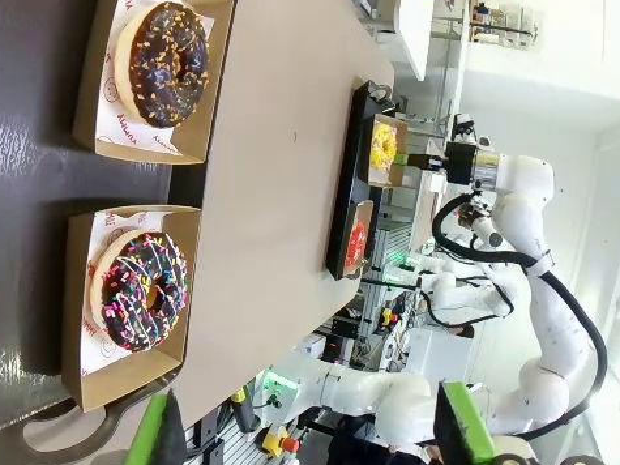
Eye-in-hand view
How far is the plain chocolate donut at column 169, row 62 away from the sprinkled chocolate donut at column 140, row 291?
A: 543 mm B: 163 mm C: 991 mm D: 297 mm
B

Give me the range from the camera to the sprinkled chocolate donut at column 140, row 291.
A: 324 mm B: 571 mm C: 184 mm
A

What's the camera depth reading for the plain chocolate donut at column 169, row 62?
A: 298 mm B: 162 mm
A

